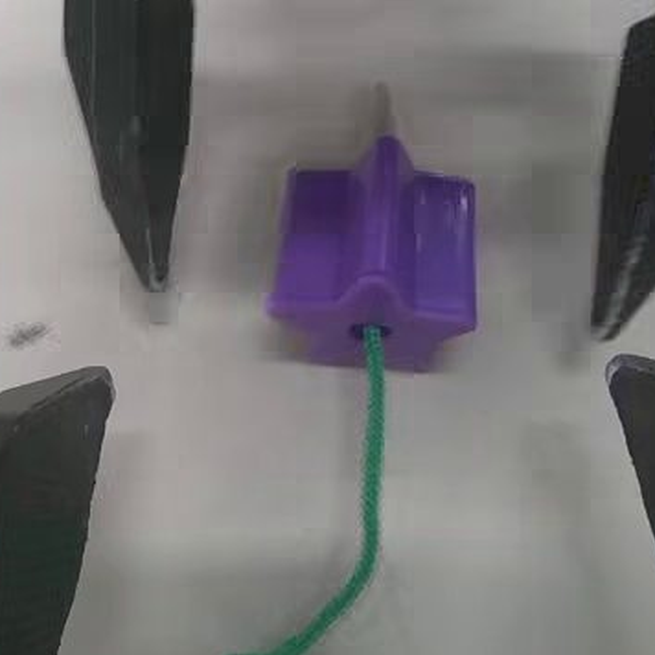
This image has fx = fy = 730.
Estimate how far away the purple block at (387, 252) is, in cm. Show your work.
True size ≈ 3.0 cm
Edge pixels: (280, 252), (473, 252)
Apparent size = 473 - 280 = 193 px
Distance = focal length * true size / apparent size = 730 * 3.0 / 193 = 11.3 cm
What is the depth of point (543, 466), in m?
0.11
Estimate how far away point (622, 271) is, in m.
0.10
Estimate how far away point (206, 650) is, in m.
0.10
